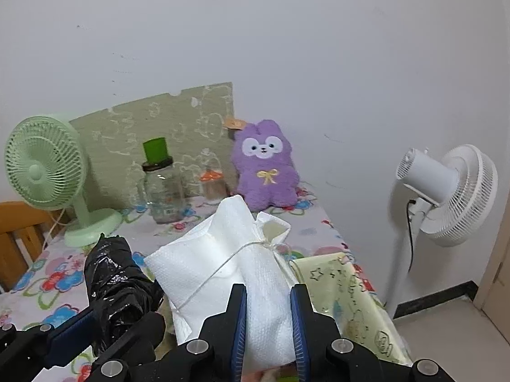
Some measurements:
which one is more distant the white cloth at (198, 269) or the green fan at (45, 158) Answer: the green fan
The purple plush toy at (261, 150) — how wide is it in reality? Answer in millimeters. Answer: approximately 122mm
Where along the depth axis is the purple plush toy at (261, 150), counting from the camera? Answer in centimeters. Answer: approximately 60.4cm
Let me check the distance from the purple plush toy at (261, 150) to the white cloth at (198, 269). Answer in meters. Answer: approximately 0.508m
